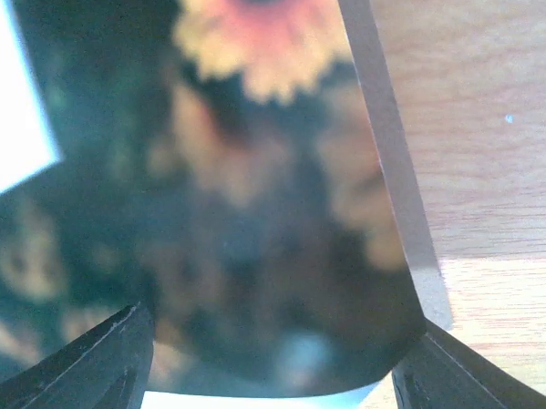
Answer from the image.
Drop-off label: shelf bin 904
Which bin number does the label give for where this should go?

Bin 904

Please tell me whether the point seen at [492, 166] or the point at [53, 356] is farther from the camera. Use a full sentence.

Looking at the point seen at [492, 166] and the point at [53, 356], the one further back is the point seen at [492, 166].

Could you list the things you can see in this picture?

A dark sheet or cover with a blurry flower print, some white areas beside and below it, a light wood-grain surface, and dark gripper fingers at the bottom.

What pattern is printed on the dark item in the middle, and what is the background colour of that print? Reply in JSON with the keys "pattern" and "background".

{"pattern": "flowers", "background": "dark green"}

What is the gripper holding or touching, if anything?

Seemingly the edge of the flower-printed item

